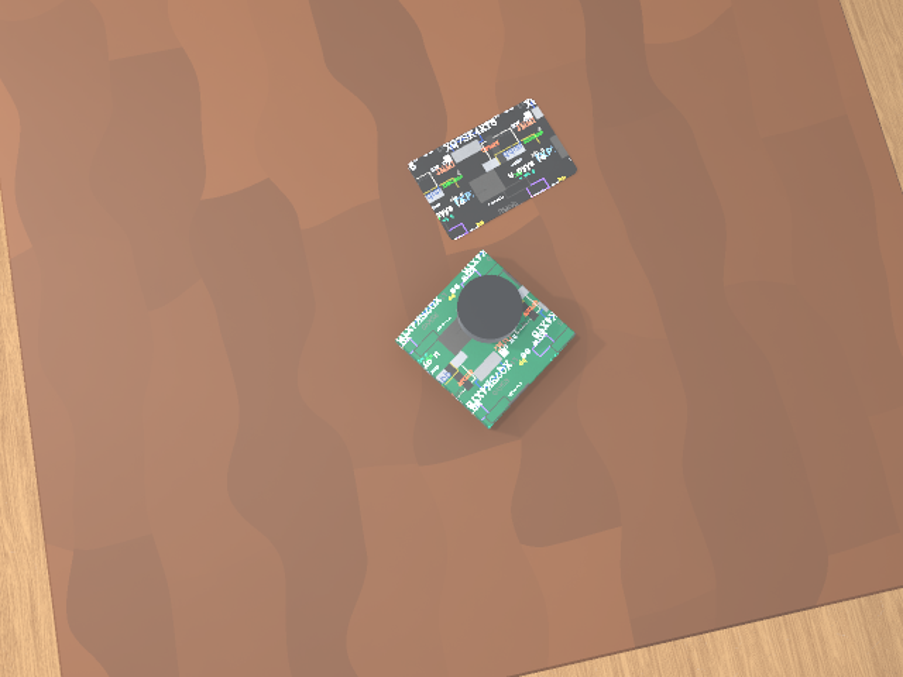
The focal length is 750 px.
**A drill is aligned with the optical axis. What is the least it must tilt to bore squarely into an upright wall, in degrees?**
~81 deg

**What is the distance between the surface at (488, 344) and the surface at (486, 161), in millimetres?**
~111mm

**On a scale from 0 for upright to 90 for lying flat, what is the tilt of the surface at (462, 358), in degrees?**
~90 deg

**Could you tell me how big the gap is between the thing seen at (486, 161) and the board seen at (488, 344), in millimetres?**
~15mm

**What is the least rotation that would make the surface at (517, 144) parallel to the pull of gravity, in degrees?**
~90 deg

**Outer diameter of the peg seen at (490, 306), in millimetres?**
~35mm

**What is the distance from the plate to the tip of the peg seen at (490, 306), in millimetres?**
~14mm

